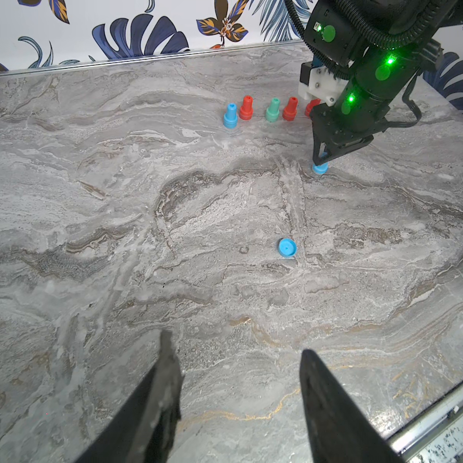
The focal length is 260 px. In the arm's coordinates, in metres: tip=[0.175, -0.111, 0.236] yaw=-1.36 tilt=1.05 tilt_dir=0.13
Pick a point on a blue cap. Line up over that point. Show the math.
Blue cap: pixel (288, 246)
Spot straight below the gripper: (211, 386)
Offset right in the picture ≈ 0.103 m
Offset up in the picture ≈ 0.165 m
Picture right, in the arm's axes = (cos(yaw), sin(yaw)) = (cos(-1.36), sin(-1.36)) = (0.209, -0.978)
Picture up, in the arm's axes = (-sin(yaw), cos(yaw)) = (0.978, 0.209)
Move = offset right × picture right + offset up × picture up = 0.103 × (0.209, -0.978) + 0.165 × (0.978, 0.209) = (0.183, -0.066) m
New position = tip + move = (0.175, -0.111) + (0.183, -0.066) = (0.358, -0.177) m
Distance to move = √(0.183² + (-0.066)²) = 0.195 m
Lined up before the move (within 0.02 m)? 0.195 ≥ 0.02, so no
